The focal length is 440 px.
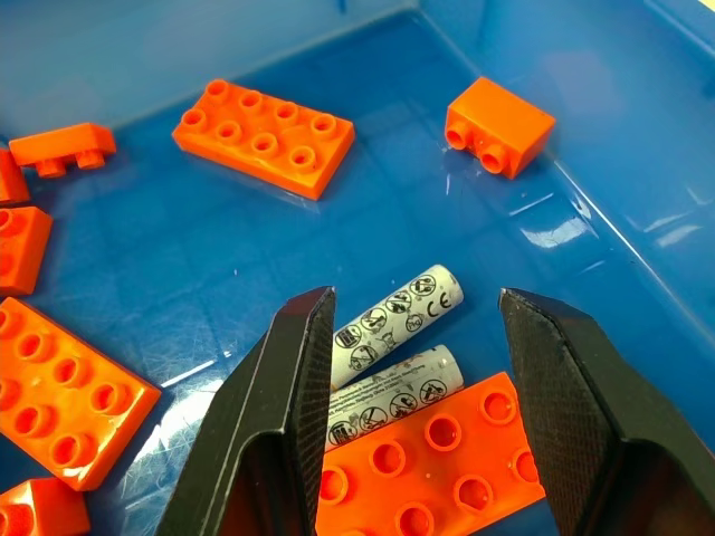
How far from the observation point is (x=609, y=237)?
15.0 cm

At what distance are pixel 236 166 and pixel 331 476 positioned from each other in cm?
11.7

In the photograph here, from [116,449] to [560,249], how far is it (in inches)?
6.04

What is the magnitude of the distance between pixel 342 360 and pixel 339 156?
0.080 meters

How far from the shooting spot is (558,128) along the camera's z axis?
0.488 ft

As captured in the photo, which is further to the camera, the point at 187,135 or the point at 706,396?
the point at 187,135

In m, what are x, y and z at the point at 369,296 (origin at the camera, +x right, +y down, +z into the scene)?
(0.006, 0.010, 0.150)

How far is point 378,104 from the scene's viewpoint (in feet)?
0.601

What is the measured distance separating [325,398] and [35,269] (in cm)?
13.2

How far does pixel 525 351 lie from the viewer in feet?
0.295

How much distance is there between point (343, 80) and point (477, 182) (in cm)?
7.4

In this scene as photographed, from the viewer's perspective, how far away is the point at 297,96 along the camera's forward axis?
18.6 centimetres

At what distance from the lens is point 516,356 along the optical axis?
99 mm

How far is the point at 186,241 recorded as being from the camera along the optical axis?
163 mm

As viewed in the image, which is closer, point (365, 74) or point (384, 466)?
point (384, 466)

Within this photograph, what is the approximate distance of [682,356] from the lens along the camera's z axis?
0.437 feet

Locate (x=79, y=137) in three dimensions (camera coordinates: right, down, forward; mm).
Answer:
(-103, -49, 166)

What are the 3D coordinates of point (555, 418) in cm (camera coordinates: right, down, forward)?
(3.5, 2.6, 7.4)

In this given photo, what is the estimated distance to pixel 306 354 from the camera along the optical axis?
72mm

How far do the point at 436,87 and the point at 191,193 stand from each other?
0.110m

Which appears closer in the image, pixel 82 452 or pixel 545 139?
pixel 82 452
